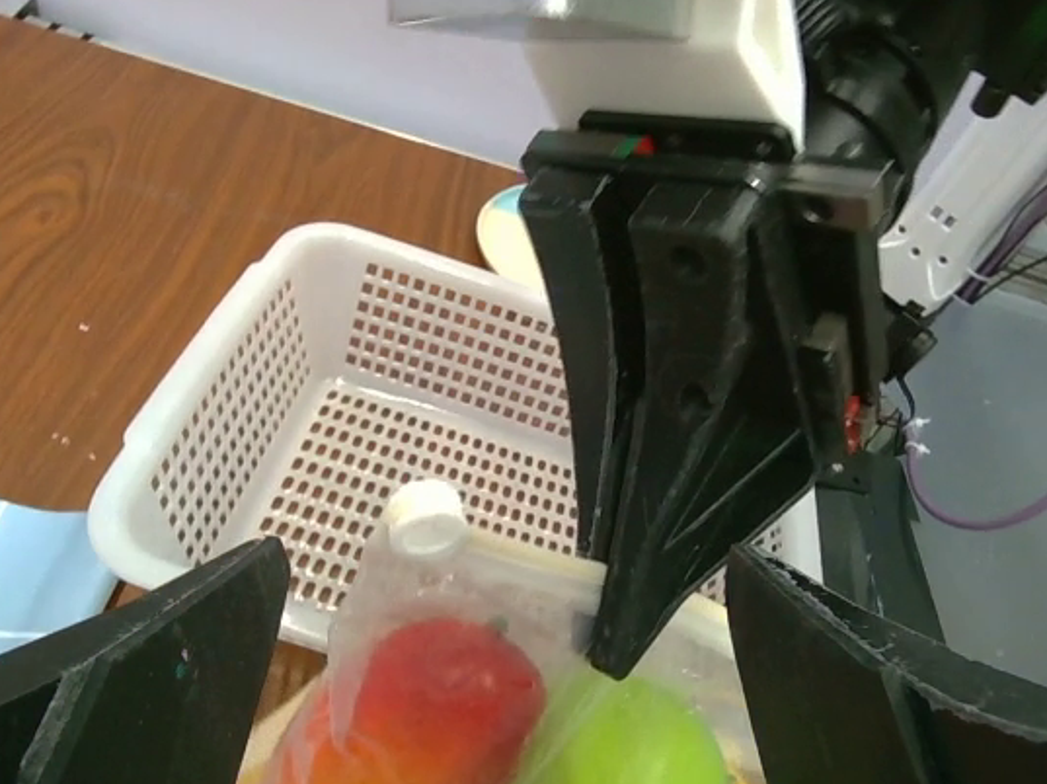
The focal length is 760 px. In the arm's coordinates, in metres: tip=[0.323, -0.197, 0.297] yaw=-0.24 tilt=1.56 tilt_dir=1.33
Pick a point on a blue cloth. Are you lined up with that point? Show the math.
Blue cloth: at (6, 574)
Going straight down, the gripper lands at: (468, 637)
Offset right in the picture ≈ -0.201 m
Offset up in the picture ≈ 0.121 m
Picture right, in the arm's axes = (cos(yaw), sin(yaw)) = (cos(-0.24), sin(-0.24)) = (0.971, -0.238)
Picture up, in the arm's axes = (-sin(yaw), cos(yaw)) = (0.238, 0.971)
Move = offset right × picture right + offset up × picture up = -0.201 × (0.971, -0.238) + 0.121 × (0.238, 0.971) = (-0.166, 0.165) m
Target = tip + move = (0.323, -0.197) + (-0.166, 0.165) = (0.157, -0.032) m
Distance to move = √((-0.166)² + 0.165²) = 0.234 m
Lined up (within 0.02 m)? 0.234 ≥ 0.02, so no
